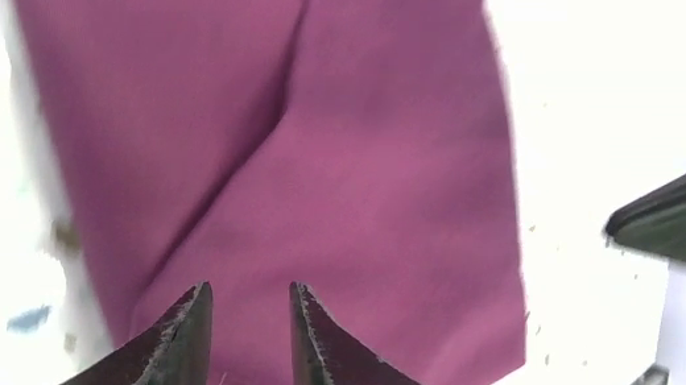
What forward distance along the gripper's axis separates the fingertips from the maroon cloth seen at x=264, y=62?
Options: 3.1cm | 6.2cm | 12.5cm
12.5cm
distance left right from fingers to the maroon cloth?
Right: 0.2cm
